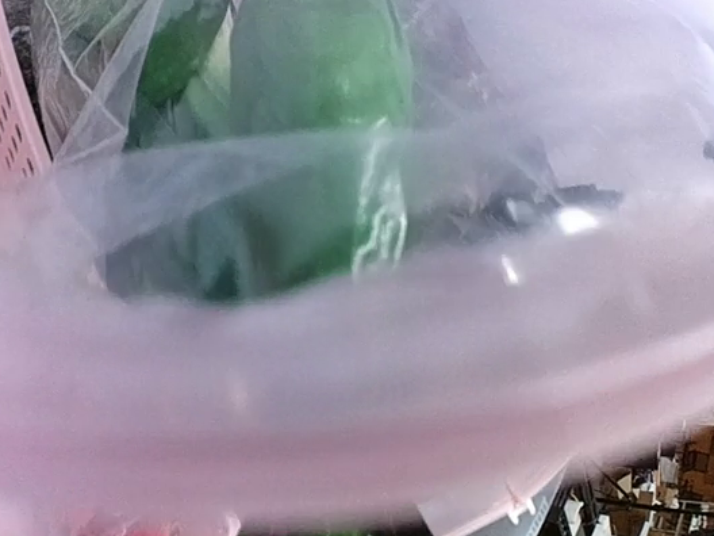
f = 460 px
Q1. I'd like the distance from the camera to the spot at pixel column 0, row 164. Roughly is fine.
A1. ~18 centimeters

Q2. Estimate the distance between the camera and the spot at pixel column 34, row 71. Roughly is fine.
A2. ~19 centimeters

Q3. Which sits further from the lens, the spot at pixel column 7, row 35 or the spot at pixel column 533, row 523?
A3. the spot at pixel column 533, row 523

Q4. distance between the spot at pixel column 34, row 71 and the spot at pixel column 7, row 35? Roughly is fine.
A4. ~9 centimeters

